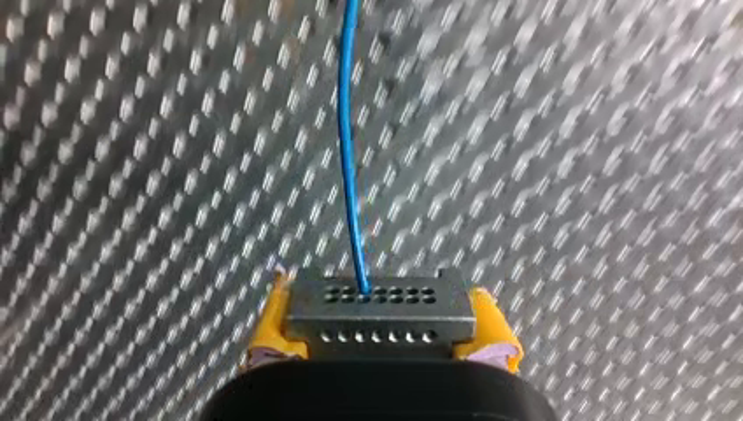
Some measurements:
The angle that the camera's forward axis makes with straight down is 29 degrees.
